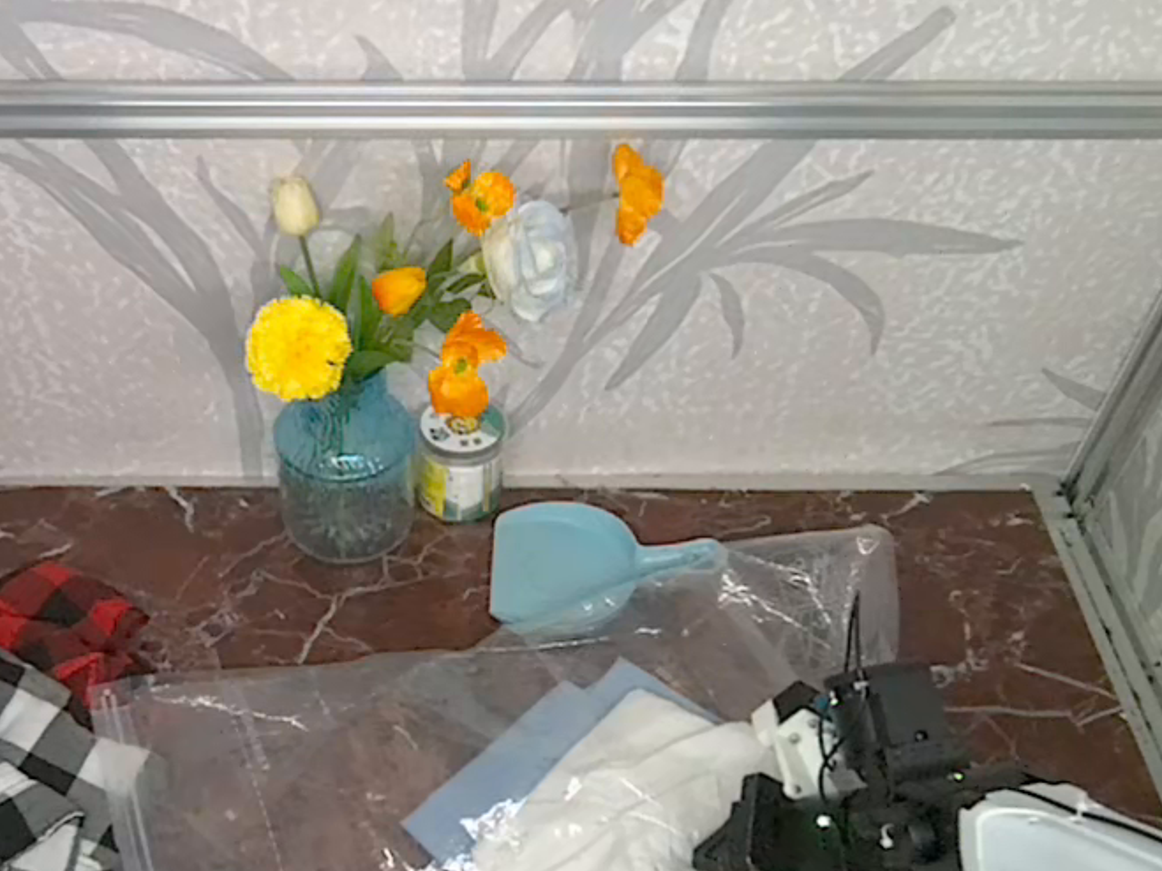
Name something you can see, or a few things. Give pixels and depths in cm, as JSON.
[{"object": "blue glass flower vase", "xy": [344, 501], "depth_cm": 110.9}, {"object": "small white lidded jar", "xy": [459, 482], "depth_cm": 117.5}]
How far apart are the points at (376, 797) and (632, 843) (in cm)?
21.0
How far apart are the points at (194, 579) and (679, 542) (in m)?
0.434
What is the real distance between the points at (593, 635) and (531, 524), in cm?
14.3
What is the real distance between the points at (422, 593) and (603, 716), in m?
0.220
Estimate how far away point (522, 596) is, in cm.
114.7
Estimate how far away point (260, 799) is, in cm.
89.5
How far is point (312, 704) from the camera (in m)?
1.069
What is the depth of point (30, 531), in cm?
120.5
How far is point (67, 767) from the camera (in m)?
0.956
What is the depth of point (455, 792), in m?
1.011
